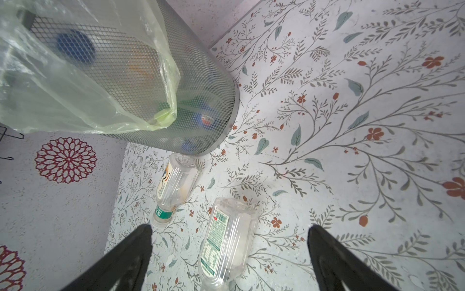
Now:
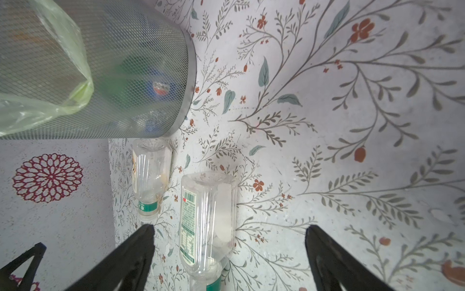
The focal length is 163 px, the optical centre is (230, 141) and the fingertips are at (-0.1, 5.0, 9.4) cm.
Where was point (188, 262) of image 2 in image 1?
[207, 274]
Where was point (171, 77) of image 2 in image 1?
[218, 114]
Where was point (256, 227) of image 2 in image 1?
[268, 258]
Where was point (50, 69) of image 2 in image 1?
[147, 95]
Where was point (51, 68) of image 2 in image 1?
[148, 94]
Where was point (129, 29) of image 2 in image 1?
[202, 76]
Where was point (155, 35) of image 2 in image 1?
[216, 82]
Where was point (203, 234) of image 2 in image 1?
[227, 252]
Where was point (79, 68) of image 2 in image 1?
[170, 101]
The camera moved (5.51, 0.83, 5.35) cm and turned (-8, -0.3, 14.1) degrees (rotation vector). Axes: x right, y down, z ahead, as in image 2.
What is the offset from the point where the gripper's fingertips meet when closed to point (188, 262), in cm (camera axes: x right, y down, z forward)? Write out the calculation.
Same point in image 1: (207, 274)
Lens distortion: small
Without the rotation = (207, 274) rotated by (8, 0.3, -14.1) degrees = (237, 241)
Parallax in x = 237 - 188 = 49 px
Pixels from centre = 237 - 230 = 7 px
Depth = (focal length * move right - pixels from centre * move ahead) / parallax = (163 * 5.51 - 7 * 5.35) / 49 = (898.13 - 37.45) / 49 = 860.68 / 49 = 17.6 cm
Right of the camera ≈ -4.7 cm
Down from the camera ≈ 12.3 cm
Offset = (right, down, depth) - fingertips = (-4.7, 12.3, 17.6) - (-0.1, 5.0, 9.4) = (-4.6, 7.3, 8.2) cm
Between the fingers? no
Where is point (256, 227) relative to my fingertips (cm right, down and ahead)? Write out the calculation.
Same point in image 1: (268, 258)
Lens distortion: small
Without the rotation = (268, 258) rotated by (8, 0.3, -14.1) degrees = (288, 215)
Parallax in x = 288 - 256 = 32 px
Pixels from centre = 288 - 230 = 58 px
Depth = (focal length * move right - pixels from centre * move ahead) / parallax = (163 * 5.51 - 58 * 5.35) / 32 = (898.13 - 310.3) / 32 = 587.83 / 32 = 18.4 cm
Right of the camera ≈ 2.9 cm
Down from the camera ≈ 9.0 cm
Offset = (right, down, depth) - fingertips = (2.9, 9.0, 18.4) - (-0.1, 5.0, 9.4) = (3.0, 4.0, 9.0) cm
Between the fingers? no
